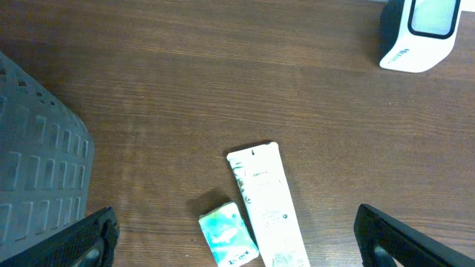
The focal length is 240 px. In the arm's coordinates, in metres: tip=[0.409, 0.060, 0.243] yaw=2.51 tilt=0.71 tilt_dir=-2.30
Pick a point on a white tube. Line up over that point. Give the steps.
White tube: pixel (254, 162)
Spot straight below the gripper: (223, 203)
Offset right in the picture ≈ 0.041 m
Offset up in the picture ≈ 0.055 m
Picture right, in the arm's axes = (cos(yaw), sin(yaw)) = (cos(2.51), sin(2.51)) = (-0.807, 0.590)
Picture up, in the arm's axes = (-sin(yaw), cos(yaw)) = (-0.590, -0.807)
Move = offset right × picture right + offset up × picture up = 0.041 × (-0.807, 0.590) + 0.055 × (-0.590, -0.807) = (-0.066, -0.020) m
Goal = tip + move = (0.409, 0.060) + (-0.066, -0.020) = (0.343, 0.040) m
Length of the move = √((-0.066)² + (-0.020)²) = 0.069 m
Lined up before the move (within 0.02 m)? 0.069 ≥ 0.02, so no
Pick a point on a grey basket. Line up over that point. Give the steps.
Grey basket: pixel (47, 143)
Spot straight below the gripper: (223, 203)
Offset right in the picture ≈ -0.162 m
Offset up in the picture ≈ 0.052 m
Picture right, in the arm's axes = (cos(yaw), sin(yaw)) = (cos(2.51), sin(2.51)) = (-0.807, 0.590)
Picture up, in the arm's axes = (-sin(yaw), cos(yaw)) = (-0.590, -0.807)
Move = offset right × picture right + offset up × picture up = -0.162 × (-0.807, 0.590) + 0.052 × (-0.590, -0.807) = (0.100, -0.138) m
Goal = tip + move = (0.409, 0.060) + (0.100, -0.138) = (0.509, -0.078) m
Length of the move = √(0.100² + (-0.138)²) = 0.170 m
Lined up before the move (within 0.02 m)? 0.170 ≥ 0.02, so no
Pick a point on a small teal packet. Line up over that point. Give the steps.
Small teal packet: pixel (231, 244)
Spot straight below the gripper: (223, 203)
Offset right in the picture ≈ 0.012 m
Offset up in the picture ≈ -0.050 m
Picture right, in the arm's axes = (cos(yaw), sin(yaw)) = (cos(2.51), sin(2.51)) = (-0.807, 0.590)
Picture up, in the arm's axes = (-sin(yaw), cos(yaw)) = (-0.590, -0.807)
Move = offset right × picture right + offset up × picture up = 0.012 × (-0.807, 0.590) + (-0.050) × (-0.590, -0.807) = (0.020, 0.047) m
Goal = tip + move = (0.409, 0.060) + (0.020, 0.047) = (0.429, 0.107) m
Length of the move = √(0.020² + 0.047²) = 0.051 m
Lined up before the move (within 0.02 m)? 0.051 ≥ 0.02, so no
